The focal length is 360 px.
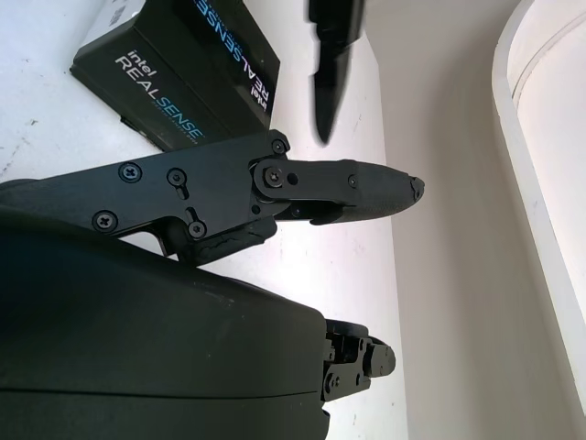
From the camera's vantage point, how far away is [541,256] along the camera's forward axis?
488mm

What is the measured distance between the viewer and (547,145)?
0.679 m

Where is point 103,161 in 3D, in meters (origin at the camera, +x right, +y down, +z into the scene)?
(-0.093, -0.028, 0.168)

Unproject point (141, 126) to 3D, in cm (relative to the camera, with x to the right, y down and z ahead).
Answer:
(-8.2, -4.8, 18.4)

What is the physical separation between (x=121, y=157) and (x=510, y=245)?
623 millimetres

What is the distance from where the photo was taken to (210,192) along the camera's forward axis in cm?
8.0

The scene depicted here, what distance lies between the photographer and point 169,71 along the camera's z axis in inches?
6.27

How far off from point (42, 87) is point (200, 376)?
146 mm

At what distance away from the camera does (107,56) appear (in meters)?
0.149

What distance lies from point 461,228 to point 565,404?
0.980 feet

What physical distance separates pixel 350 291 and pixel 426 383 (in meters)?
0.293

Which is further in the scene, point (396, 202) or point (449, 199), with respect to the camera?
point (449, 199)

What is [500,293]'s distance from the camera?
0.581m

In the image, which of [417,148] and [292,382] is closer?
[292,382]

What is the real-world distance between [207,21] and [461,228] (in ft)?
1.944

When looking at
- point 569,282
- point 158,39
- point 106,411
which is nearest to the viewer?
point 106,411

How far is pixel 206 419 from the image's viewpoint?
0.065 meters

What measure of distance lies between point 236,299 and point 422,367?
60.0 cm

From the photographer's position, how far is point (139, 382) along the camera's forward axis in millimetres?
56

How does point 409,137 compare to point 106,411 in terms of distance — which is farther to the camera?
point 409,137

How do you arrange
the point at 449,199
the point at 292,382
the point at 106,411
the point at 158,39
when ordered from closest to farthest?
the point at 106,411 → the point at 292,382 → the point at 158,39 → the point at 449,199

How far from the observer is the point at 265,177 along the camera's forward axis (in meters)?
0.086

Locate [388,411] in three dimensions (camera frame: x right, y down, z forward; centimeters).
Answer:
(10.5, 22.7, 42.7)
